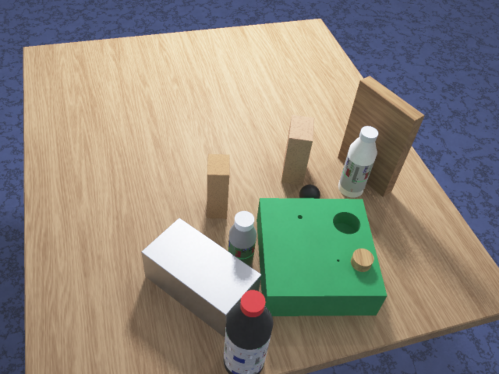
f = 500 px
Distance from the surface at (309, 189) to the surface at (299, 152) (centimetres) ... 7.2
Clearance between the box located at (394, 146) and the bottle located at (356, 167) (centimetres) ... 1.0
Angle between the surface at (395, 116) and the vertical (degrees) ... 0
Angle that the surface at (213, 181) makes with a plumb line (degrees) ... 0
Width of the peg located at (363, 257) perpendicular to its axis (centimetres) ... 3.3
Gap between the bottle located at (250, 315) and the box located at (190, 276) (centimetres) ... 1.6
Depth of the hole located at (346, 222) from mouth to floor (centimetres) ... 3.2
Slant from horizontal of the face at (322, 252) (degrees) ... 0
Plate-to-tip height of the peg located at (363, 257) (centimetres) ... 1.7
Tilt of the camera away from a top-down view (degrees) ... 42
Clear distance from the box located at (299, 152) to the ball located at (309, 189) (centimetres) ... 2.1
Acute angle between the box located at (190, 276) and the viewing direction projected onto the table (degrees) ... 57
